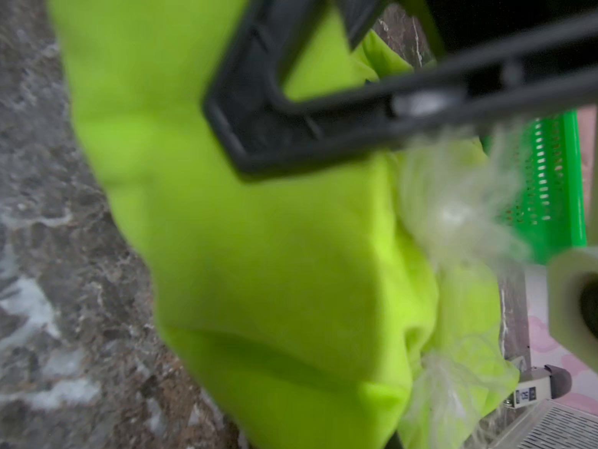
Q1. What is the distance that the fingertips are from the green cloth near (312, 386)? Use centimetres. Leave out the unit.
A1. 3.0

